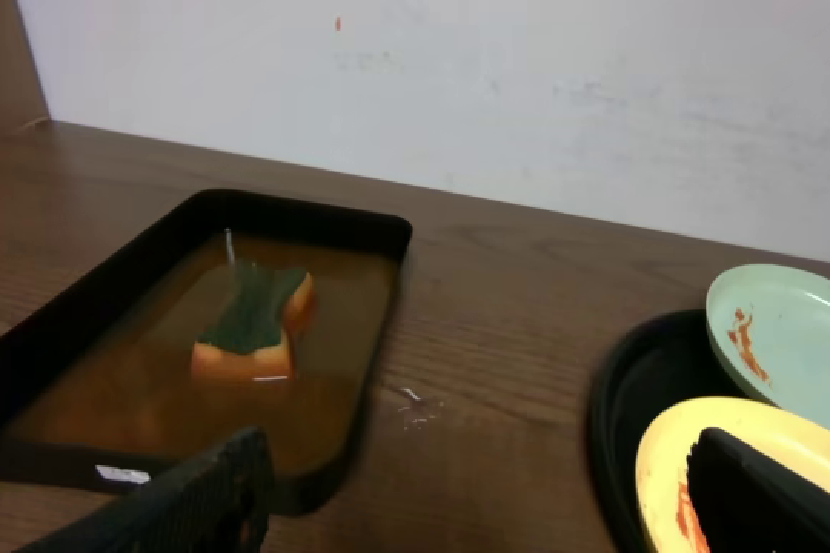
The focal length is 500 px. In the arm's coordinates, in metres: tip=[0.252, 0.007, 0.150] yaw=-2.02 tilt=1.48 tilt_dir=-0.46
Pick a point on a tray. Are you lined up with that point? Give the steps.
Tray: pixel (69, 324)
Where the gripper would land if lowered straight down: below the image
Offset right in the image ≈ -0.222 m
Offset up in the image ≈ 0.167 m
Image right, in the arm's axes = (cos(yaw), sin(yaw)) = (cos(-2.02), sin(-2.02)) = (-0.434, -0.901)
Image up, in the arm's axes = (-sin(yaw), cos(yaw)) = (0.901, -0.434)
Move = offset right × image right + offset up × image up = -0.222 × (-0.434, -0.901) + 0.167 × (0.901, -0.434) = (0.247, 0.128) m
Target = tip + move = (0.252, 0.007) + (0.247, 0.128) = (0.499, 0.135) m
Distance to move = √(0.247² + 0.128²) = 0.278 m
Lined up (within 0.02 m)? 0.278 ≥ 0.02, so no
